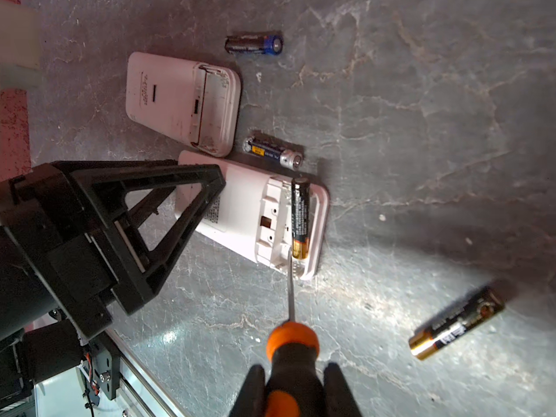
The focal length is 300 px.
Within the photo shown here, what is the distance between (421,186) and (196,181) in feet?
0.397

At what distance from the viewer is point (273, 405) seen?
0.070m

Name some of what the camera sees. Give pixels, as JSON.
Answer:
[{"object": "screwdriver", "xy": [293, 336]}]

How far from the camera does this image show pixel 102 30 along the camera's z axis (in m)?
0.321

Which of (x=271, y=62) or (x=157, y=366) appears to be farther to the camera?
(x=157, y=366)

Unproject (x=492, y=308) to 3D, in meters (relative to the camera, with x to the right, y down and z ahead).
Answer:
(0.084, 0.037, 0.112)

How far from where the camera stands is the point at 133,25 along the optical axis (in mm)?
280

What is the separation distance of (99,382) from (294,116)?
1.393 feet

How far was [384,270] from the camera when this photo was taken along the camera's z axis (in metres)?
0.148

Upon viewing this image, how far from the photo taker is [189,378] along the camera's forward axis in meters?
0.276

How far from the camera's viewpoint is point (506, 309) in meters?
0.116

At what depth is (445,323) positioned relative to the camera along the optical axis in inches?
4.86

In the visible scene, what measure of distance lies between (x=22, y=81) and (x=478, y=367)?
0.237m

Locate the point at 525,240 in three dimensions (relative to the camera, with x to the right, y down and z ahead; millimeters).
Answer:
(96, 12, 111)

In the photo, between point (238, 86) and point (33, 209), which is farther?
point (238, 86)

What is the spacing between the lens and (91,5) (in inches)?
13.06

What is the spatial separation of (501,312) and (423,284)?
0.102ft

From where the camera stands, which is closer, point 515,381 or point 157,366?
point 515,381
